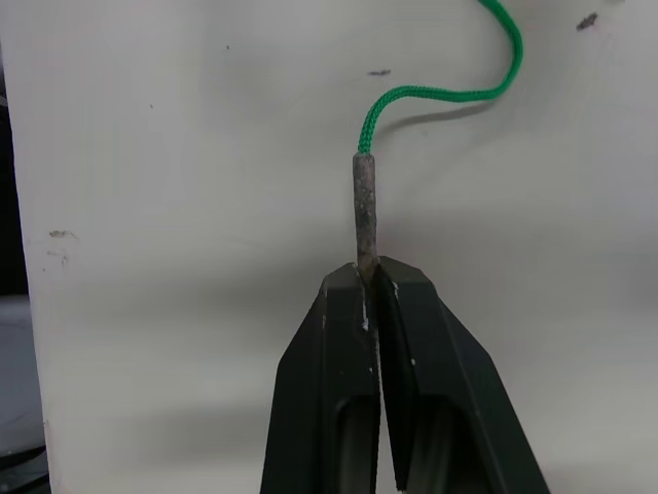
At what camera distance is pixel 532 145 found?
0.361ft

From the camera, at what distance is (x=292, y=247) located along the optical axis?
4.15 inches

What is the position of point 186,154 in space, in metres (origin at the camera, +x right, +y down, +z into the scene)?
(-0.039, -0.024, 0.110)

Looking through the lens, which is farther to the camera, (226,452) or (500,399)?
(226,452)

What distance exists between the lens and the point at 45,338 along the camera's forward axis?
0.104m

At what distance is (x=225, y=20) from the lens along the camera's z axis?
0.374 ft

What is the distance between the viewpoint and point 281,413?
61mm

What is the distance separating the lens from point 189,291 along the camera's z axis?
106 mm

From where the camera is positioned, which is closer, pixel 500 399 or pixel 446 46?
pixel 500 399

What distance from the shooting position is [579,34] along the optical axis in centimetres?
11.4

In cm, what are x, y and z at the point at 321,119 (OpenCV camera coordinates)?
(-0.2, -3.4, 11.0)

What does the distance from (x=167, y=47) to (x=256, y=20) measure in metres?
0.027

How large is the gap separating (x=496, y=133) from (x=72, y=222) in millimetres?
119

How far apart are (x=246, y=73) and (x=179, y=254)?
0.053 metres

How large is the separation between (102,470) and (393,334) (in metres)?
0.086

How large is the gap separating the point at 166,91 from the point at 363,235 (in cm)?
6.9

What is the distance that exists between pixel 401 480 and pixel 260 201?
7.2 centimetres

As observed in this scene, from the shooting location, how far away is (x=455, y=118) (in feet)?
0.361

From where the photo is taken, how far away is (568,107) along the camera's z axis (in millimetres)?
111

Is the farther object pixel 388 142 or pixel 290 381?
pixel 388 142

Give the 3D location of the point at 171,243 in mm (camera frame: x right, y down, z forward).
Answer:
(-42, 0, 108)
